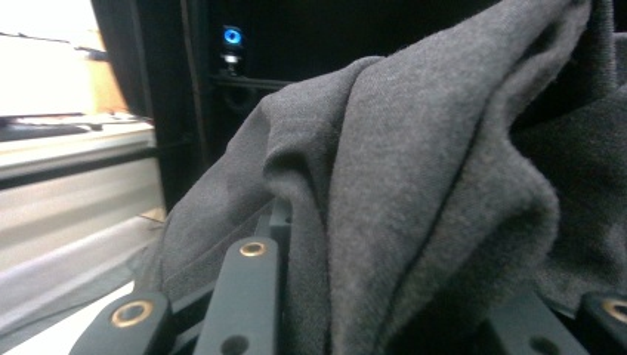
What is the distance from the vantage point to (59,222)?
1.41 m

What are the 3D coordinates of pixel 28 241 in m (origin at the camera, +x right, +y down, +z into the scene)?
(-1.181, 0.271, 1.324)

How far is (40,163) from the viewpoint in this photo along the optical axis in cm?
103.5

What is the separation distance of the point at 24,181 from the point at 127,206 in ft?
2.47

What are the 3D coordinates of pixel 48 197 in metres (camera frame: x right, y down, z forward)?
(-1.123, 0.088, 1.349)

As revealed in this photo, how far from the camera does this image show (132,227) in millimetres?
1728

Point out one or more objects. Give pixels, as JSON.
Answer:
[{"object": "cloth", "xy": [414, 184]}]

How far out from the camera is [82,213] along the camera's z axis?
1492 mm

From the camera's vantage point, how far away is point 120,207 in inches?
65.73

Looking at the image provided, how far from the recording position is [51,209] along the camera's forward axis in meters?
1.37

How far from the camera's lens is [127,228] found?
1704 millimetres

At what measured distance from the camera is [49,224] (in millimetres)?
1377
